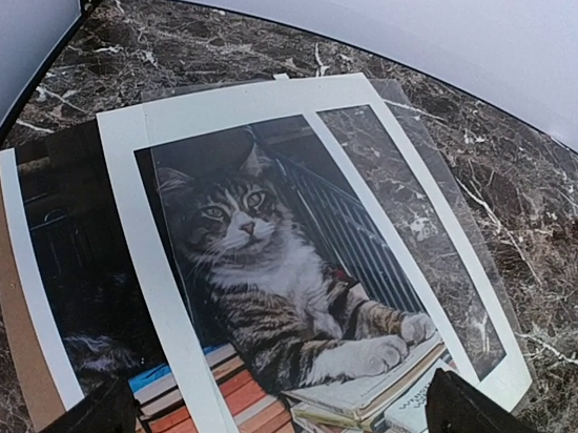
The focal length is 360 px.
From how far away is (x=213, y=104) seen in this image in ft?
1.054

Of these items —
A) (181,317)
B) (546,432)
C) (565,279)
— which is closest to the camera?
(181,317)

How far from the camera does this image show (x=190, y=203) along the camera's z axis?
27.4 cm

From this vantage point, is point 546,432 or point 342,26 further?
point 342,26

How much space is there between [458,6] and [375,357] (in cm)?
41.7

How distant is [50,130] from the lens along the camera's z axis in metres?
0.266

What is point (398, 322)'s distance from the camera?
0.908 ft

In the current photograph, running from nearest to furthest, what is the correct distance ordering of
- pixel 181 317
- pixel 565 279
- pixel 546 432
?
pixel 181 317 → pixel 546 432 → pixel 565 279

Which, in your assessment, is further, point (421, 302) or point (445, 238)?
point (445, 238)

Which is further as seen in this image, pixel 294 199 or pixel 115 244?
pixel 294 199

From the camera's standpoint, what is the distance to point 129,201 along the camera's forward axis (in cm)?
25.9

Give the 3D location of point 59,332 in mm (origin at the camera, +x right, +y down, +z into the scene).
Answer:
(-156, 80, 203)

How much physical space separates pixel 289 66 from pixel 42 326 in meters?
0.345

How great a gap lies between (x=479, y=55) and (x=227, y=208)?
0.416 meters

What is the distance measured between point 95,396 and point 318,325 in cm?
20.0

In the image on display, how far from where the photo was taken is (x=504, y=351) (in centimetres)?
30.0

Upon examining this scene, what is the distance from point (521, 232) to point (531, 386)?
181 millimetres

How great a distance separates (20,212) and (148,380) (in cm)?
16.2

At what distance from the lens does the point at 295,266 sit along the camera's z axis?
275 millimetres

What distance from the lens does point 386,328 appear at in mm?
272

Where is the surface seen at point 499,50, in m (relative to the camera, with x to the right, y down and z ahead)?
(0.300, -0.230, 0.413)

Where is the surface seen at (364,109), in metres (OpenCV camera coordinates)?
(0.083, -0.116, 0.377)

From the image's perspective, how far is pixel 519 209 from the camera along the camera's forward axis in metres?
0.394
